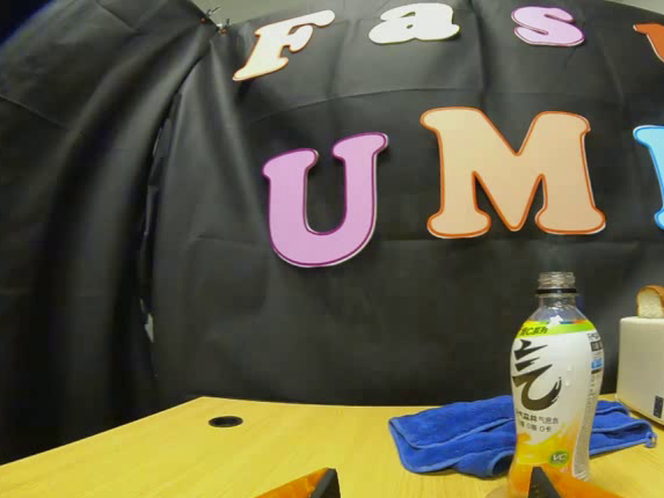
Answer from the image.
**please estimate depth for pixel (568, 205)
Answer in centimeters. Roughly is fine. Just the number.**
58

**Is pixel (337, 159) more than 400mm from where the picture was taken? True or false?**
true

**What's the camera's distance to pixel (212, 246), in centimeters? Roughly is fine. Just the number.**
76

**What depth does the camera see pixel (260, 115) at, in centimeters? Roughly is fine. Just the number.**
85

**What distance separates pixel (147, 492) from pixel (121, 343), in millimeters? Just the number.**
457

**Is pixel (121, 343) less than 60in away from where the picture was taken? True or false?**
true

